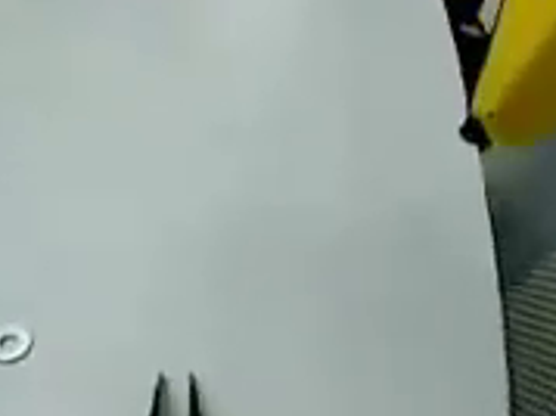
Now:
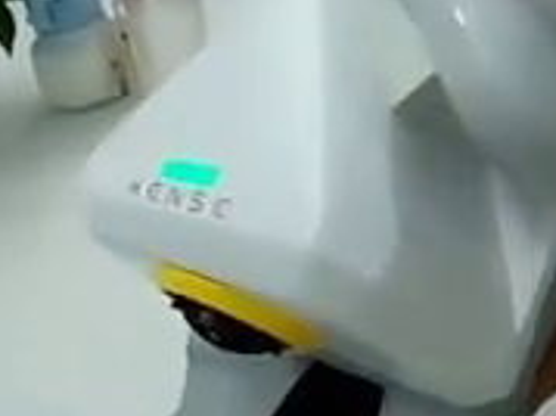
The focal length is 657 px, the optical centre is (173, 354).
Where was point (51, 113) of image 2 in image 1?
out of view
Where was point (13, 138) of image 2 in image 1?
out of view
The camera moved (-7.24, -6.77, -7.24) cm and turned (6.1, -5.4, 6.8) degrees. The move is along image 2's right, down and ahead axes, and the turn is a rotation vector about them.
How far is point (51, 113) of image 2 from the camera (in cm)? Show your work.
Same point in image 1: out of view, so can't triangulate
Depth by eye ≈ 71.4 cm
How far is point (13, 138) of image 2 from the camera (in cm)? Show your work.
Same point in image 1: out of view, so can't triangulate
Depth by eye ≈ 68.7 cm
